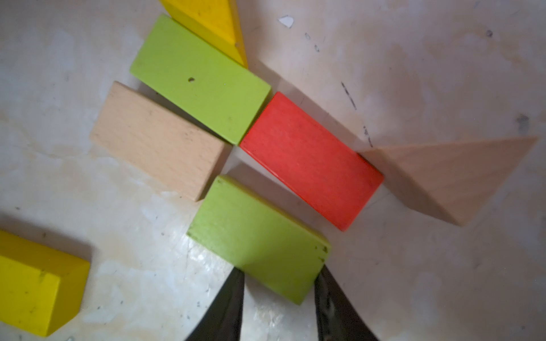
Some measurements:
Splitting the image with a vertical line between the tan triangle at (455, 179) and the lime green block at (259, 239), is the tan triangle at (455, 179) in the right or left part?
Answer: right
After a quarter turn clockwise of the image, which of the tan block at (159, 138) or the lime green block at (259, 239) lies closer to the right edge?
Answer: the tan block
As a diptych made by cutting this image in two, which panel omits the tan triangle at (455, 179), right or left?
Answer: left
If I want to set a napkin beside the lime green block at (259, 239) on the side facing the tan block at (159, 138), which side of the lime green block at (259, 239) is that in the image, left or right?
Answer: left
If the left and right halves of the photo were swapped, would the tan block at (159, 138) end up in the left half?
Answer: no
